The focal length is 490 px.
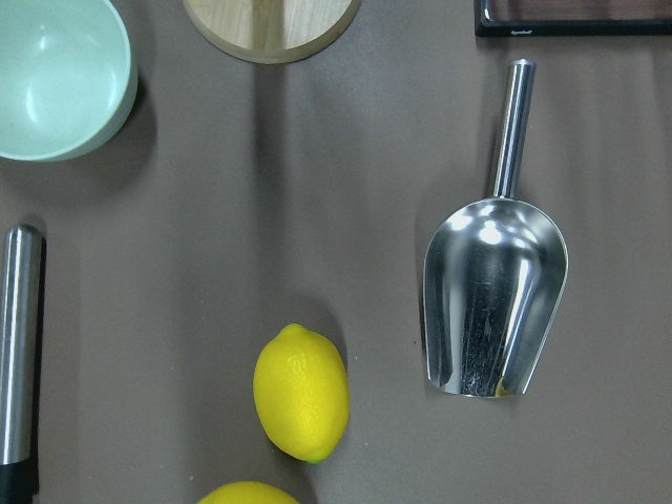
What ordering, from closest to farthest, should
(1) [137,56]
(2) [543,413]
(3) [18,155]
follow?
(3) [18,155] < (2) [543,413] < (1) [137,56]

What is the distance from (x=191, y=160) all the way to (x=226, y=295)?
110 mm

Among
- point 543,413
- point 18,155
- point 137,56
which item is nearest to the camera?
point 18,155

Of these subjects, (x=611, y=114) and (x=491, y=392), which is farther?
(x=611, y=114)

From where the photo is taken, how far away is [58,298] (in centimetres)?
37.6

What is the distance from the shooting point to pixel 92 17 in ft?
1.17

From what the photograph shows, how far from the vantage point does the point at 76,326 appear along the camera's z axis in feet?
1.23

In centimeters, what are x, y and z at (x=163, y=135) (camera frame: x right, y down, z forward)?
(-13.7, -9.0, 38.3)

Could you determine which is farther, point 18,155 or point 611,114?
point 611,114

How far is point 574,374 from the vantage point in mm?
363

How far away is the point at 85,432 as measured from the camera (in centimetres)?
36.9

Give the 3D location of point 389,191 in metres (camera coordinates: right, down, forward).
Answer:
(0.040, -0.045, 0.376)

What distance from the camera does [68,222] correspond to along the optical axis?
14.96 inches

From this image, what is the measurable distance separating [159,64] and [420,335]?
0.30 metres

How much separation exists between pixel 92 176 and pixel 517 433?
38.0 cm

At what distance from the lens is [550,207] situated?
373 millimetres

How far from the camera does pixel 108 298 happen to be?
0.38 meters

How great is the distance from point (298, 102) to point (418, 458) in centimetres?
28.7

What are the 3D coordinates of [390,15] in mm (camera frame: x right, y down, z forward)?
(42, -187, 385)

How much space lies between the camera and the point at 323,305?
0.37 m

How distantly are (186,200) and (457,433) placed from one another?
0.894ft

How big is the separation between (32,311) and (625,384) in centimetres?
44.6

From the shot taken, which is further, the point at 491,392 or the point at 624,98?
the point at 624,98
